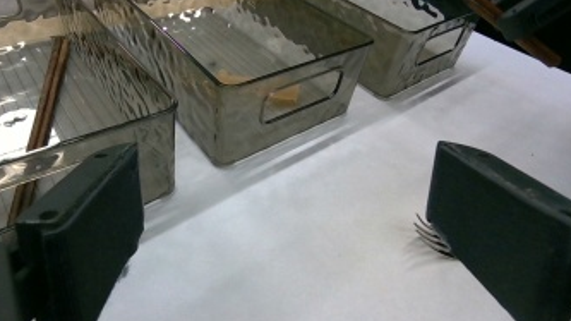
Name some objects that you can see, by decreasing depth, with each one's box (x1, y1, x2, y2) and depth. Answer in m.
1. orange wooden block: [269, 84, 300, 105]; 0.357 m
2. silver metal fork: [413, 213, 454, 257]; 0.261 m

